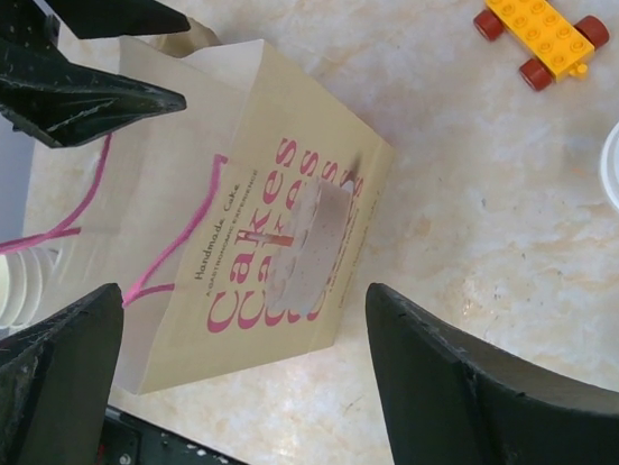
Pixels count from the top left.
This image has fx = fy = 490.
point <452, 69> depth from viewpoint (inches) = 19
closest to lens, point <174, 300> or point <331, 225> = point <174, 300>
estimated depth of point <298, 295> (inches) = 16
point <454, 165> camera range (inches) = 18
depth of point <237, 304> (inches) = 13
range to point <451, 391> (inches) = 4
